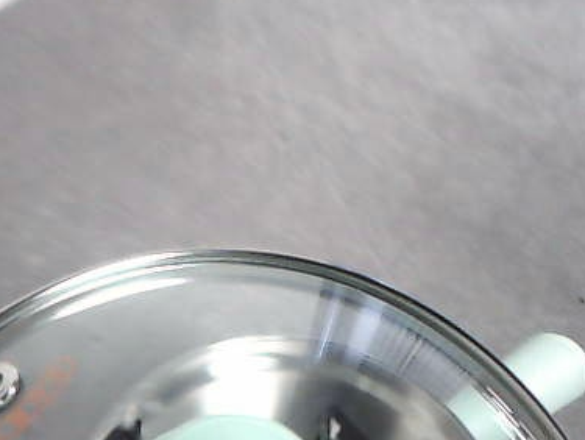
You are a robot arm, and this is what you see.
How far does point [556, 223] lie from the point of view of this shot (millimetres)? -> 535
Under 2000 mm from the camera, point [412, 33]? -> yes
how about point [247, 362], is it farther than 84 mm from the camera -> yes
ok so point [184, 314] and point [223, 7], which one is further away from the camera in this shot -> point [223, 7]
depth of point [102, 411]
Use millimetres. -> 152
In the actual world, point [412, 33] is how far from point [184, 314] (millimetres)? -> 547
